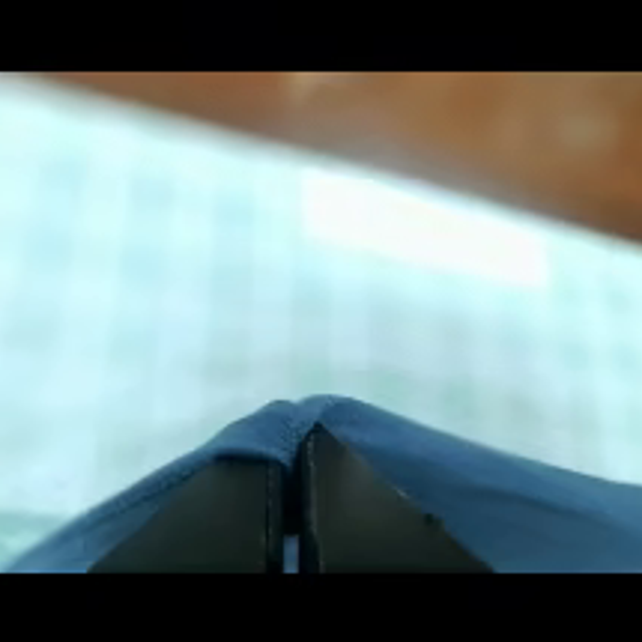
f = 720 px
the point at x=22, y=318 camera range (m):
0.534
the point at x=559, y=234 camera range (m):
0.816
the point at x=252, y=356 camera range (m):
0.600
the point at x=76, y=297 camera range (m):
0.557
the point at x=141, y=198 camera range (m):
0.612
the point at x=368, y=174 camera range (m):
0.731
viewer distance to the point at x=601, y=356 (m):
0.774
